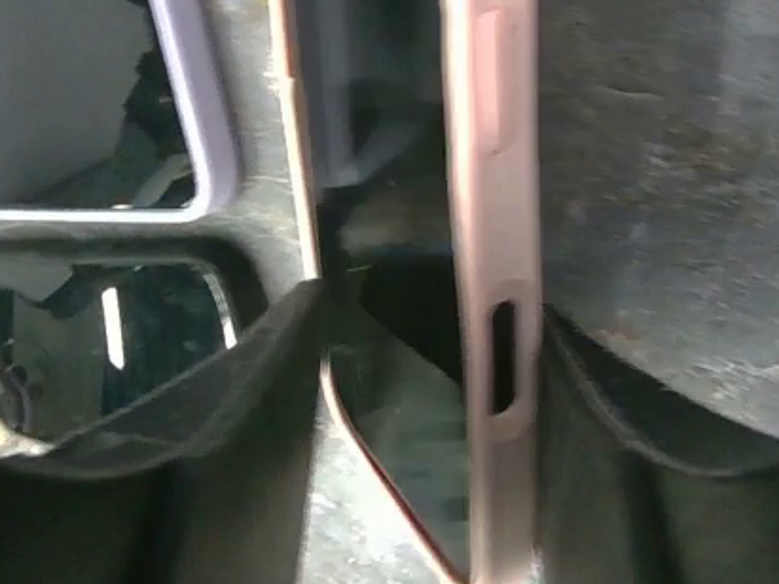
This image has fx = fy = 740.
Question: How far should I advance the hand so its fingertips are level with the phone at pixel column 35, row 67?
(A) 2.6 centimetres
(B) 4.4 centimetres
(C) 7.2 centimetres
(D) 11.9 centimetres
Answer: C

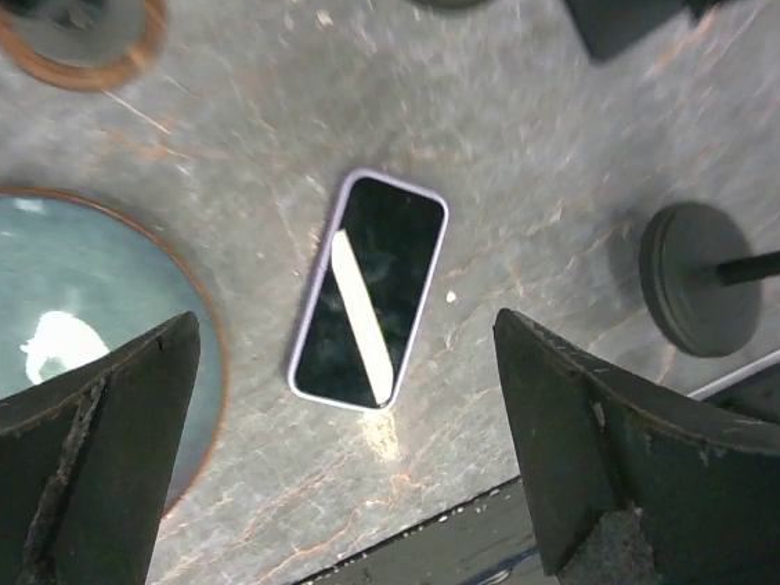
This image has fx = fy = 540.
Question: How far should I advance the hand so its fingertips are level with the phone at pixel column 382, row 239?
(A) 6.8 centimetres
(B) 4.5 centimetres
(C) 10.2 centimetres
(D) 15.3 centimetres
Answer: D

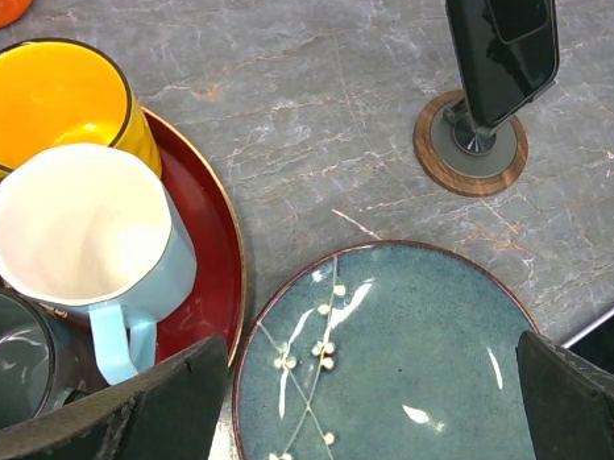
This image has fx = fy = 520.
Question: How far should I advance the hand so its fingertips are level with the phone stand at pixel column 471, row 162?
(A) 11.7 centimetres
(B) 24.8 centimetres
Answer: B

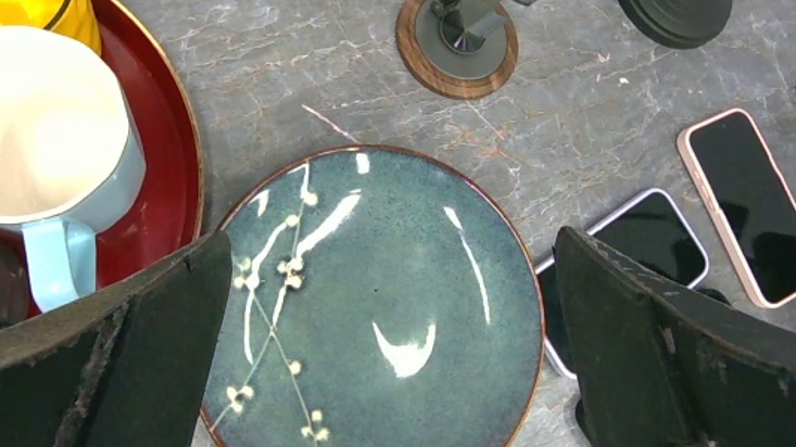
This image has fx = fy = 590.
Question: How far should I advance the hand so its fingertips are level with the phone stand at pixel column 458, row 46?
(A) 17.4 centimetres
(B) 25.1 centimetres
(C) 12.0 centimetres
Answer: B

